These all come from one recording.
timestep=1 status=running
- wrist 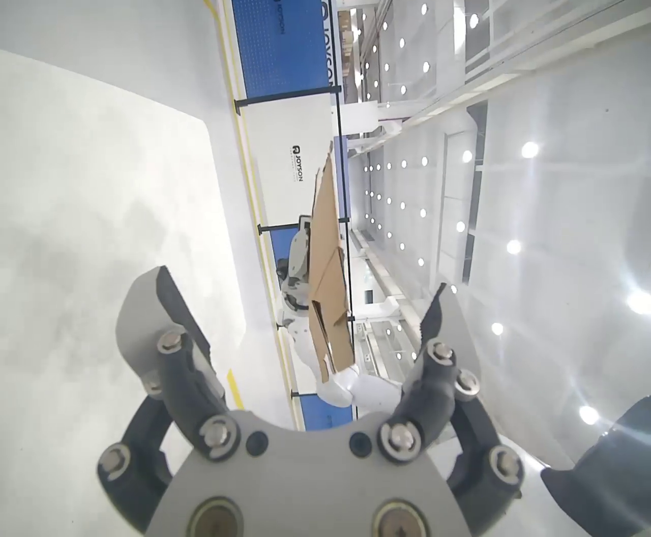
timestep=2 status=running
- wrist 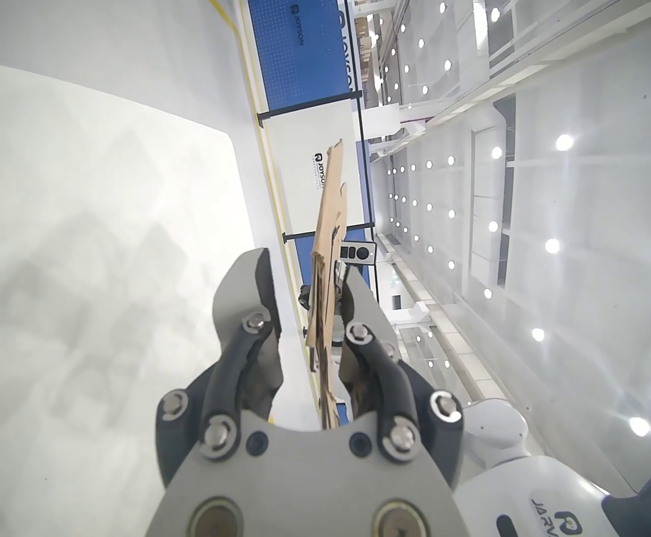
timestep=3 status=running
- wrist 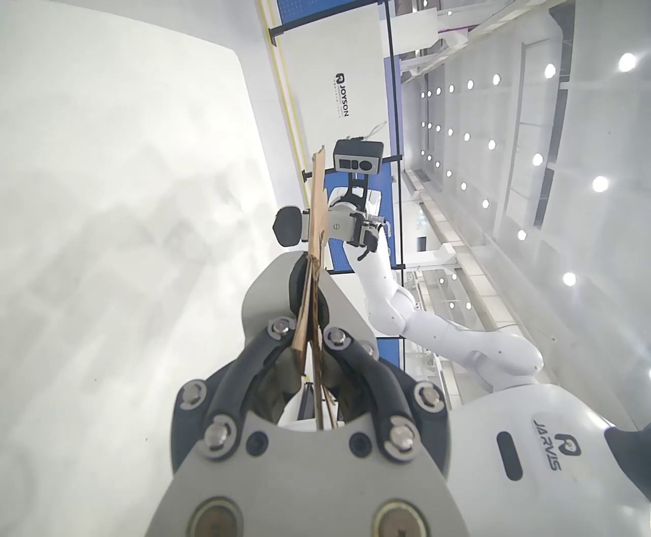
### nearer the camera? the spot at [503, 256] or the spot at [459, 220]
The spot at [503, 256]

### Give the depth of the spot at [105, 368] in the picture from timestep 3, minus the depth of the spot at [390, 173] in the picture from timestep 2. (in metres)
-6.85 meters

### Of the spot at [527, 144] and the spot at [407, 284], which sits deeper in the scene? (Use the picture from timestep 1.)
The spot at [407, 284]

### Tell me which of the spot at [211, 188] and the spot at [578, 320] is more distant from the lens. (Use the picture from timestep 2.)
The spot at [578, 320]

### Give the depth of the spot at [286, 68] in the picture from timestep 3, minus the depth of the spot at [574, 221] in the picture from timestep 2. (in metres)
-0.63 meters

